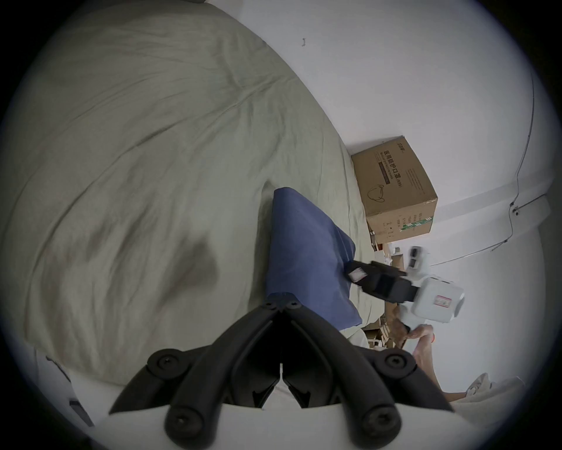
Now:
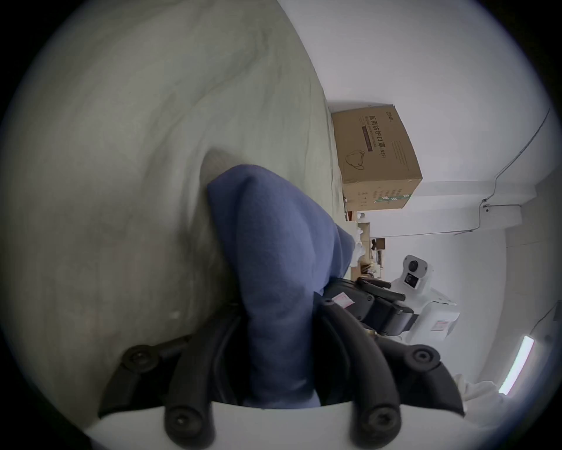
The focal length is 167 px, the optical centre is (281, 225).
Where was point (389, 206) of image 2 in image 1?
[415, 233]
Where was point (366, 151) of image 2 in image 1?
[385, 184]
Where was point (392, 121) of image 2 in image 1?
[404, 151]
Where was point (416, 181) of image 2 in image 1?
[433, 202]
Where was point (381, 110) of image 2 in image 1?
[393, 143]
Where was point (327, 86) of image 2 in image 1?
[343, 131]
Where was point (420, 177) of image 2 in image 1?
[435, 198]
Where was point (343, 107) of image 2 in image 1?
[360, 148]
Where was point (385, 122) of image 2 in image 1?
[398, 154]
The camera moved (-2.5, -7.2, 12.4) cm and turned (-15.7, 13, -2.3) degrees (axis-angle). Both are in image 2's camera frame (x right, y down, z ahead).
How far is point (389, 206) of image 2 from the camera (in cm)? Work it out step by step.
In image 1: (415, 233)
Lens distortion: too large to triangulate
Depth ≈ 110.6 cm
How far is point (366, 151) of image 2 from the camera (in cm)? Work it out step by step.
In image 1: (385, 184)
Lens distortion: too large to triangulate
Depth ≈ 84.4 cm
